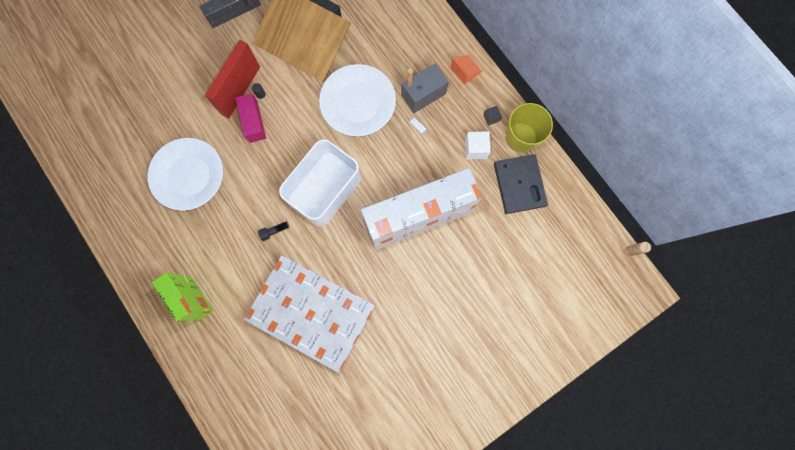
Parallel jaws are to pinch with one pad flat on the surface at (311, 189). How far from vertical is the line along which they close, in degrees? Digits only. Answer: 0
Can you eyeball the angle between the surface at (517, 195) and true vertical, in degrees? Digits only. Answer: 90
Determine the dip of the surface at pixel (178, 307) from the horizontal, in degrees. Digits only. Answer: 0
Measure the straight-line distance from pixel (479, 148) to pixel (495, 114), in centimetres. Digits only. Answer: 8.9
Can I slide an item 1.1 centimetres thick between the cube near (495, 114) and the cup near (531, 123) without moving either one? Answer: Yep.
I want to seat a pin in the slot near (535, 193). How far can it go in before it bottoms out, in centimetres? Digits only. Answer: 1.9
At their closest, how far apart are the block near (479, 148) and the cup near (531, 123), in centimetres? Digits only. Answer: 3.5
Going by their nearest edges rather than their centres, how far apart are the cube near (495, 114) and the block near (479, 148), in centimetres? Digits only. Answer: 2.9
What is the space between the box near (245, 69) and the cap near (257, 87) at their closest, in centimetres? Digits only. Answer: 2.1
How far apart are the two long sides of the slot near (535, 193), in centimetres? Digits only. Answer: 1.7
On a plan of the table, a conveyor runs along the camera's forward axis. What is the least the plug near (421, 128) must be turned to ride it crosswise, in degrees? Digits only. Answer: 46
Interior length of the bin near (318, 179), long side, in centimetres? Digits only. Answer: 13.7
